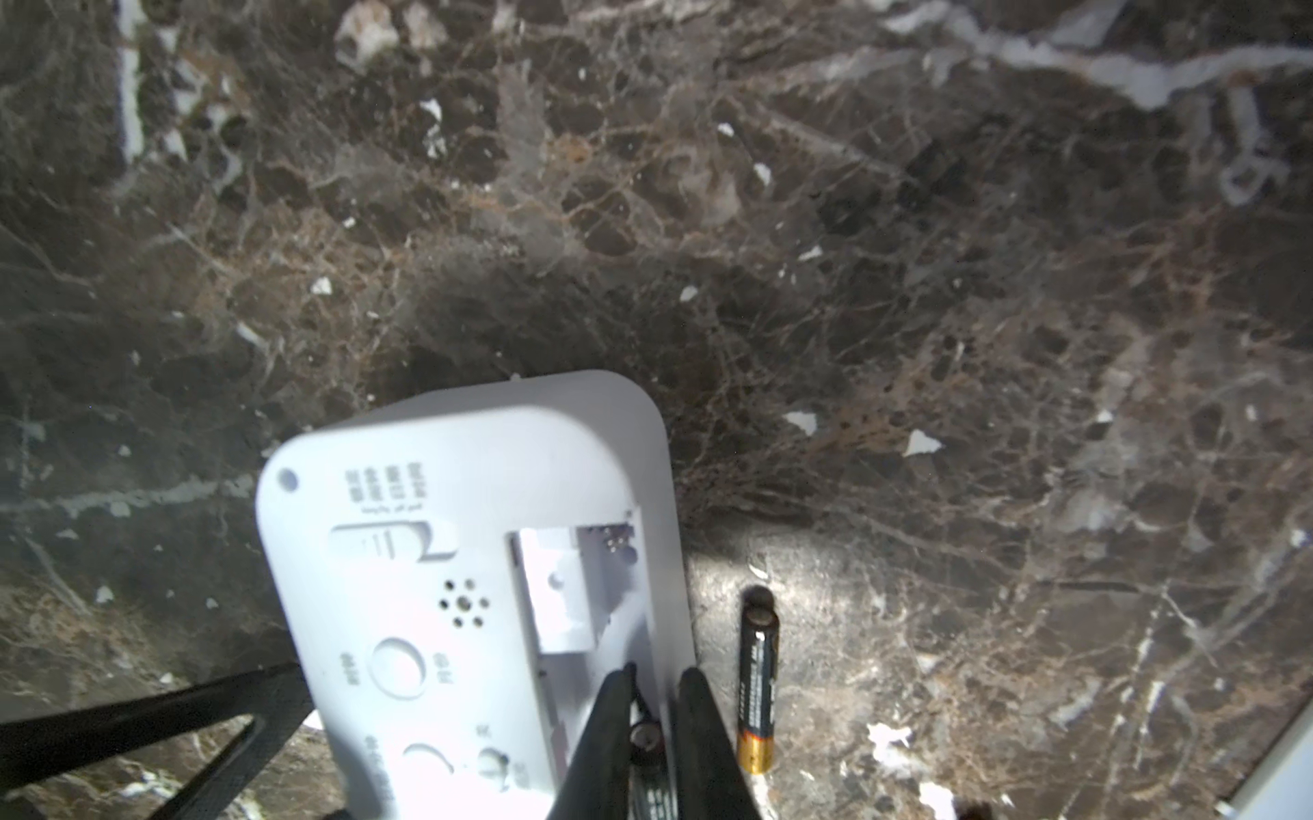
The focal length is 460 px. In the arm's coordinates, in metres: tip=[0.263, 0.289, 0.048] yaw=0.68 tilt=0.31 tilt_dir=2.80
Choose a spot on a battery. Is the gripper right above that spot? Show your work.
Battery: at (759, 641)
Where the gripper would land: (653, 684)
Gap right in the image ~ 0.024 m
Gap up in the image ~ -0.007 m, ignoring height (the point only appears above the landing spot because of the viewpoint)
Image right, in the arm's axes = (cos(yaw), sin(yaw)) = (cos(0.68), sin(0.68)) = (0.778, 0.629)
Image up, in the arm's axes = (-sin(yaw), cos(yaw)) = (-0.629, 0.778)
Move = gap right * image right + gap up * image up = 0.024 * (0.778, 0.629) + (-0.007) * (-0.629, 0.778) = (0.023, 0.010) m
Goal = tip + move = (0.263, 0.289) + (0.023, 0.010) = (0.286, 0.299) m
Distance to move = sqrt(0.023**2 + 0.010**2) = 0.025 m
Lined up (within 0.02 m)? 0.025 >= 0.02, so no
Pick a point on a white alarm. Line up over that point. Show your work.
White alarm: at (472, 527)
Where the gripper would land: (653, 684)
Gap right in the image ~ -0.031 m
Gap up in the image ~ 0.034 m
Image right, in the arm's axes = (cos(yaw), sin(yaw)) = (cos(0.68), sin(0.68)) = (0.778, 0.629)
Image up, in the arm's axes = (-sin(yaw), cos(yaw)) = (-0.629, 0.778)
Move = gap right * image right + gap up * image up = -0.031 * (0.778, 0.629) + 0.034 * (-0.629, 0.778) = (-0.046, 0.007) m
Goal = tip + move = (0.263, 0.289) + (-0.046, 0.007) = (0.217, 0.296) m
Distance to move = sqrt((-0.046)**2 + 0.007**2) = 0.047 m
Lined up already (within 0.02 m)? 0.047 >= 0.02, so no
